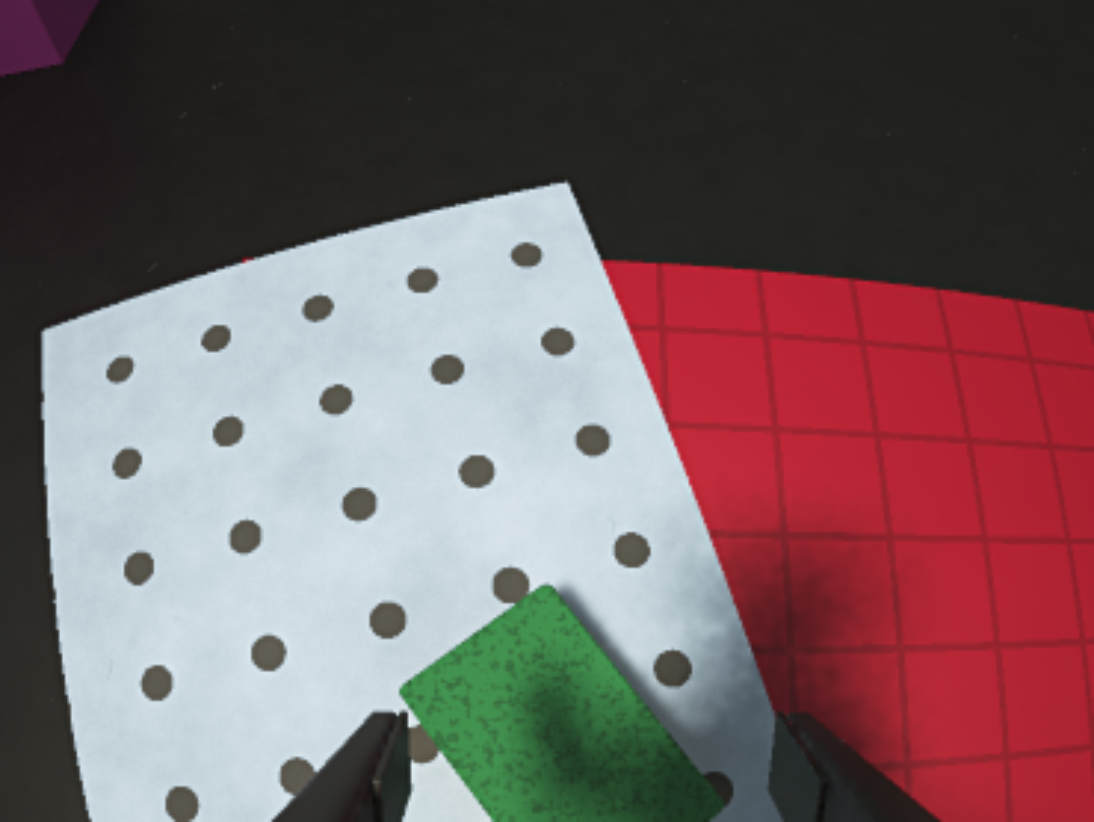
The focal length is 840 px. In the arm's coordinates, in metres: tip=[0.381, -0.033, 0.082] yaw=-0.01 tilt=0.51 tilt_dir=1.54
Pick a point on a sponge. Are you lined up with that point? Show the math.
Sponge: at (560, 749)
Where the gripper would land: (566, 774)
Error right in the image ≈ -0.003 m
Error up in the image ≈ 0.009 m
Image right, in the arm's axes = (cos(yaw), sin(yaw)) = (cos(-0.01), sin(-0.01)) = (1.000, -0.010)
Image up, in the arm's axes = (-sin(yaw), cos(yaw)) = (0.010, 1.000)
Move = error right * image right + error up * image up = -0.003 * (1.000, -0.010) + 0.009 * (0.010, 1.000) = (-0.003, 0.009) m
Target = tip + move = (0.381, -0.033) + (-0.003, 0.009) = (0.378, -0.024) m
Distance to move = sqrt((-0.003)^2 + 0.009^2) = 0.009 m
Lined up (within 0.02 m)? 0.009 < 0.02, so yes
